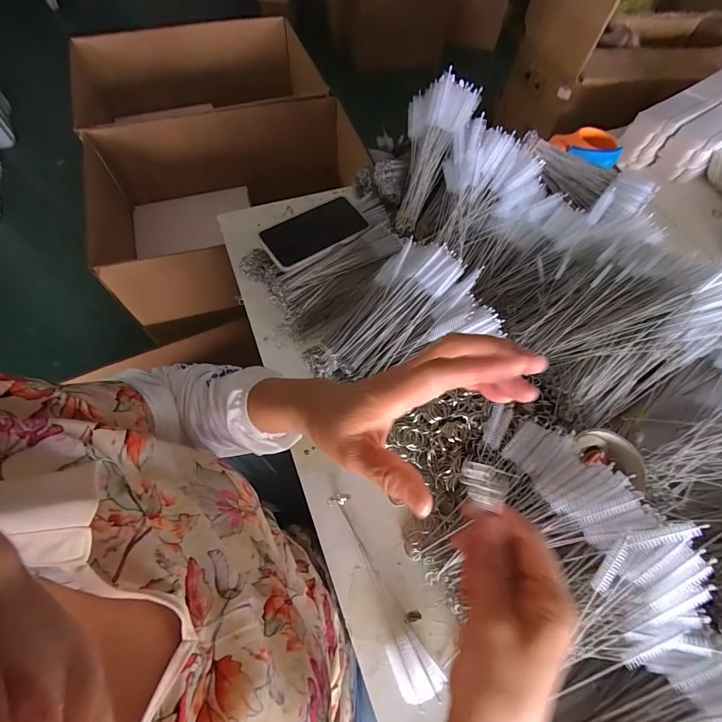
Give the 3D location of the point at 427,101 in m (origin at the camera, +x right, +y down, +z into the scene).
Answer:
(0.098, -0.382, 0.545)

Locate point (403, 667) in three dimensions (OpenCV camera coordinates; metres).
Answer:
(0.041, 0.298, 0.359)

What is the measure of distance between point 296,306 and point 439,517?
1.076ft

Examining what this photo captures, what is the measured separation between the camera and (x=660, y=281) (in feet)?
1.406

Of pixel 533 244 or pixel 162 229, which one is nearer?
pixel 533 244

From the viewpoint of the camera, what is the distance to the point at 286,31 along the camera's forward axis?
109.6 centimetres

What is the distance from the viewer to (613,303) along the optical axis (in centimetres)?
44.5

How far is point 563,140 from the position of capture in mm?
690

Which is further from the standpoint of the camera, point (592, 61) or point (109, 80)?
point (109, 80)

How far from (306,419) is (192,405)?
148mm

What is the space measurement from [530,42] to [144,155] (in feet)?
3.321

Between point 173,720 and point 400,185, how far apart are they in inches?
25.42

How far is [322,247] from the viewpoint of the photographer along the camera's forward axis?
1.791 feet

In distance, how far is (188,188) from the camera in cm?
105.6

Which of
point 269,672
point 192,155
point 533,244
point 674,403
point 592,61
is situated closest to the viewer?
point 269,672

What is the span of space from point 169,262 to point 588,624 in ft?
2.636

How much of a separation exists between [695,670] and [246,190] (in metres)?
1.243

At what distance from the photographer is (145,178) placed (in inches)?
39.80

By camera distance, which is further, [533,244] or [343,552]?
[533,244]

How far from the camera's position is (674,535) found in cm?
30.0

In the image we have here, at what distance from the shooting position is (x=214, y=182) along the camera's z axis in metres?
1.054

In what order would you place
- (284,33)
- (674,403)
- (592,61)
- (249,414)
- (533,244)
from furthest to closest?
(284,33), (592,61), (533,244), (674,403), (249,414)

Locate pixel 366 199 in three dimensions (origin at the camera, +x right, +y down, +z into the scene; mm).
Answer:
(10, -271, 619)
